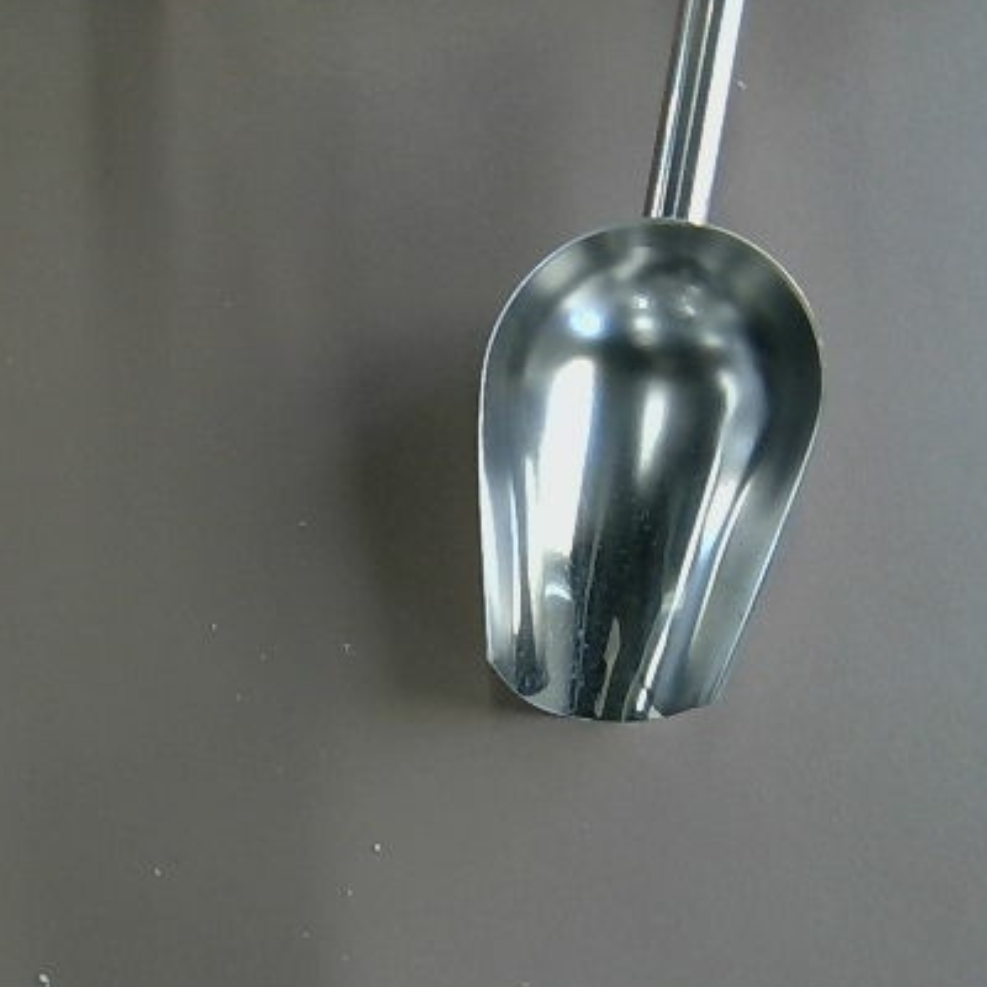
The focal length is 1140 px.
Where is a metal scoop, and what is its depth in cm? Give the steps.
Pixel: (652, 361)
Edge pixels: (487, 356), (817, 356)
Span in the image = 817 - 487 = 330 px
Physical span ≈ 9.2 cm
Distance = focal length × physical span / span in the image = 1140 × 9.2 / 330 = 31.8 cm
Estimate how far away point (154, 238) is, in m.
0.38
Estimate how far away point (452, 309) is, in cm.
37.0
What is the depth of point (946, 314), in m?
0.36
